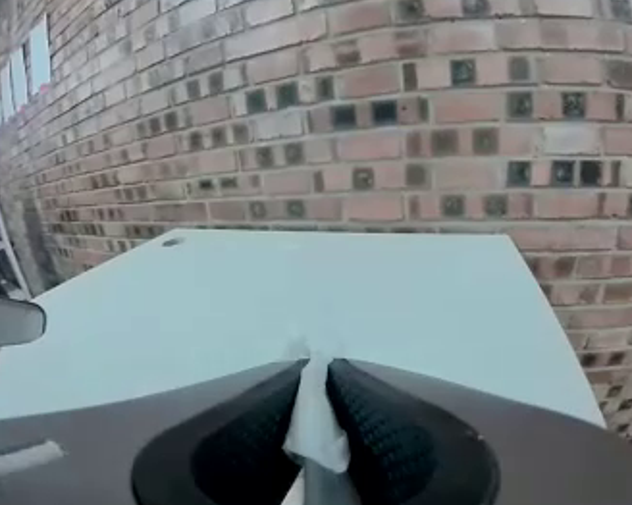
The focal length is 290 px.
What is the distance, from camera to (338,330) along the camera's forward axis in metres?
0.314

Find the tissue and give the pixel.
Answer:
(313, 434)

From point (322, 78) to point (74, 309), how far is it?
0.592 meters

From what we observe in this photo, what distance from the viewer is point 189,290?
43.2cm

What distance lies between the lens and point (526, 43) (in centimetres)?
33.8

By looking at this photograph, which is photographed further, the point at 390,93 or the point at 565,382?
the point at 390,93

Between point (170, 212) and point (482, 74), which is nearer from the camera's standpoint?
point (482, 74)

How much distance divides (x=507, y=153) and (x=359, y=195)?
0.284 metres

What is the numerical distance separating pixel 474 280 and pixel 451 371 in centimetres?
16.8

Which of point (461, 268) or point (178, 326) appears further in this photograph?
point (461, 268)

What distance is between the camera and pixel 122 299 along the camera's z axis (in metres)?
0.419

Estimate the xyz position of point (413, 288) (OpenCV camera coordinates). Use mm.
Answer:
(126, 48, 367)

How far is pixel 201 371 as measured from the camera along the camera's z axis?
0.899ft

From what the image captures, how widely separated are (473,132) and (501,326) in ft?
1.104

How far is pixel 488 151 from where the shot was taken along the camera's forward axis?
0.438 m

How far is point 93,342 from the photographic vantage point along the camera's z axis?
1.045 feet

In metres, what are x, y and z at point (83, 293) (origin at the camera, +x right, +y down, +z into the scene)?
(-0.413, 0.083, 0.442)

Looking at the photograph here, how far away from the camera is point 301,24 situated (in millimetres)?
452
